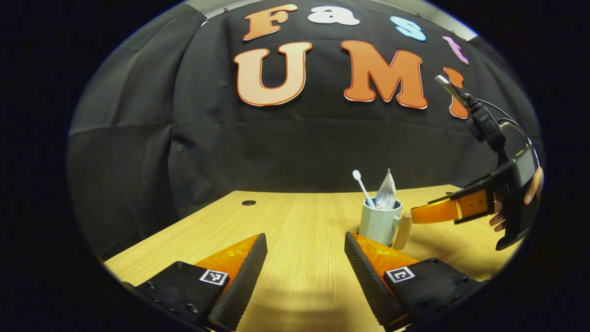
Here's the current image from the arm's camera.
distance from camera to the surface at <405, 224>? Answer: 20.1 centimeters, roughly.
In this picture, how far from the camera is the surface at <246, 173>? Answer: Estimated at 59.4 centimeters.
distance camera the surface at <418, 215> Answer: About 18.0 centimeters.
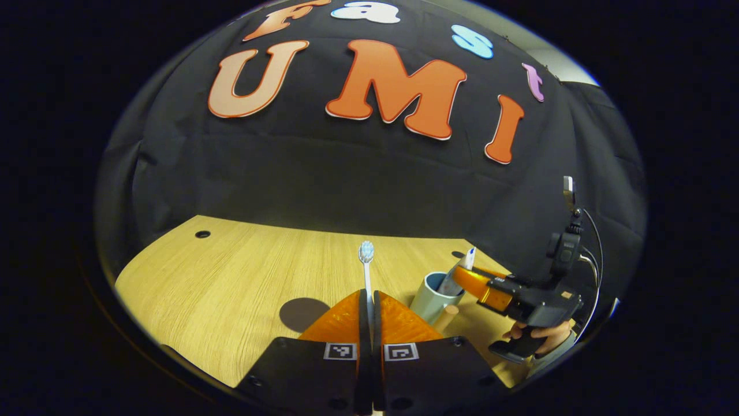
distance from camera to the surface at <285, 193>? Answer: 46.6 centimeters, roughly.
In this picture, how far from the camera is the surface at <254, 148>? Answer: Estimated at 38.1 centimeters.
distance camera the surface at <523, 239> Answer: About 55.6 centimeters.
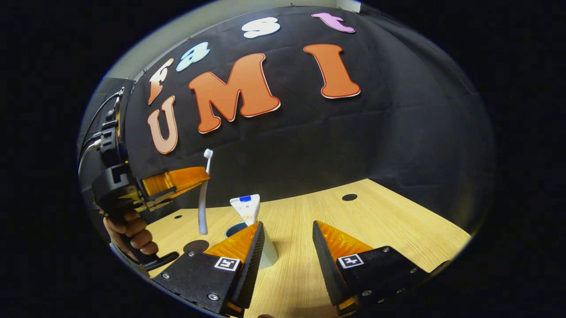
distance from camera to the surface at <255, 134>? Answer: 50.3 centimeters, roughly.
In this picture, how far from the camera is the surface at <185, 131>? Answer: Estimated at 51.4 centimeters.
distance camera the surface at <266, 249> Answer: About 20.6 centimeters.
